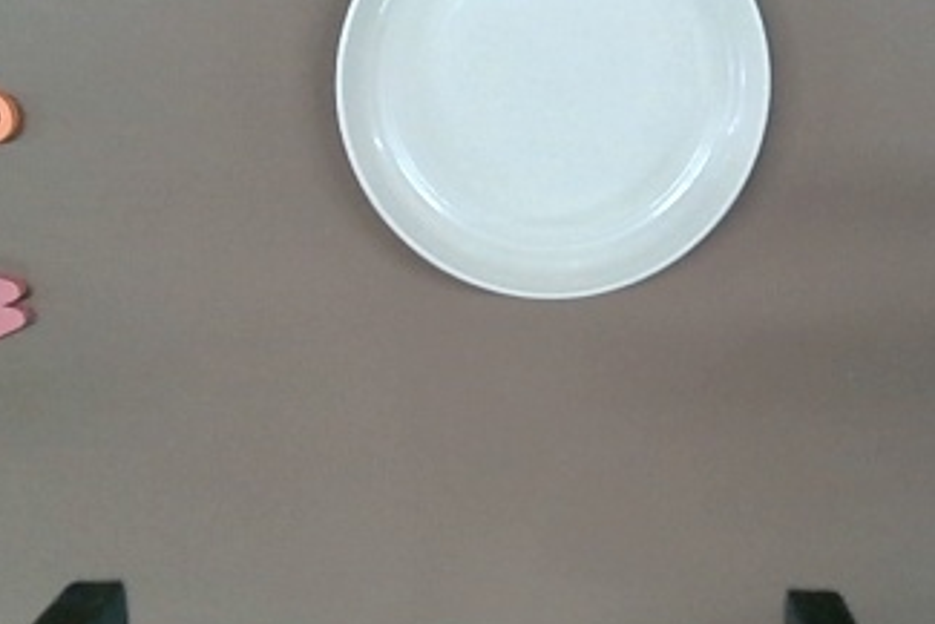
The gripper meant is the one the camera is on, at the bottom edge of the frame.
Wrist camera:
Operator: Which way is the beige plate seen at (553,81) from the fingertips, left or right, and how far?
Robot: right 2.1 centimetres
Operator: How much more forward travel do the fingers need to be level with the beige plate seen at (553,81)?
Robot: around 37.6 centimetres
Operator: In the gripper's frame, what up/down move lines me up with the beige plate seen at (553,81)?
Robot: up 7.7 centimetres
